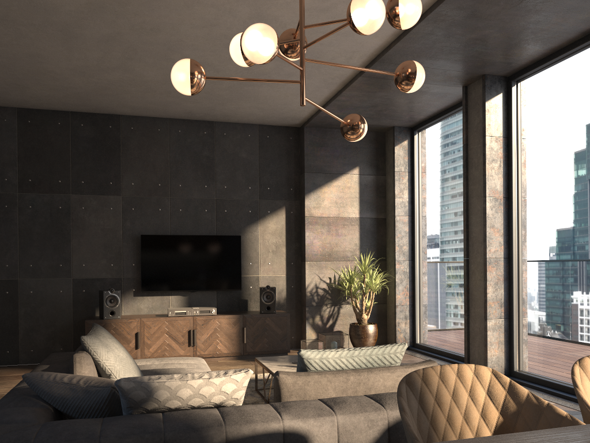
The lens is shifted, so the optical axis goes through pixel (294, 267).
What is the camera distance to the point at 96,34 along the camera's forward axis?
4181mm

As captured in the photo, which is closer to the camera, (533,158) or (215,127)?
(533,158)

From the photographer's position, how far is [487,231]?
197 inches

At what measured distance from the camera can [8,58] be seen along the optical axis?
182 inches

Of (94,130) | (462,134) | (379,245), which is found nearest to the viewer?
(462,134)

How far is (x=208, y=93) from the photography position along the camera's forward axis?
5.61 meters

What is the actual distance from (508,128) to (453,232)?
1.40 m

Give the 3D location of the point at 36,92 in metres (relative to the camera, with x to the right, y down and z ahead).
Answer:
(-2.82, -1.91, 5.53)

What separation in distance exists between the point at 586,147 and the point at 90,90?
488 cm

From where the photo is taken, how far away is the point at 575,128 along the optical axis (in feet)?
14.2

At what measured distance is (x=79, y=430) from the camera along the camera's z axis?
1.73 m

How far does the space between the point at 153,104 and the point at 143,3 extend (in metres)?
2.37

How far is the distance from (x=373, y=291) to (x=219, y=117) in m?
2.97

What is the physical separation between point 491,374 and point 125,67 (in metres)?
4.55

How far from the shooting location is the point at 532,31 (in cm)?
409

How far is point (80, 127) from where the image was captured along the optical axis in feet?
20.4

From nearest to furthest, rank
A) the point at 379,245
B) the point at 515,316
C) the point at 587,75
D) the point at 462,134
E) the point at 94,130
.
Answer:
the point at 587,75 → the point at 515,316 → the point at 462,134 → the point at 94,130 → the point at 379,245

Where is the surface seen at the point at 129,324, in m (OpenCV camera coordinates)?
(-1.92, 0.65, 5.89)

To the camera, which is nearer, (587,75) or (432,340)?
(587,75)

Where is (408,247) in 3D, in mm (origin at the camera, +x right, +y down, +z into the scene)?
(1532, -284, 6885)

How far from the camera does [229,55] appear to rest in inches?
181

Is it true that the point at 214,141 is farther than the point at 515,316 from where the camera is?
Yes

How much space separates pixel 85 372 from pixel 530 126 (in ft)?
14.4
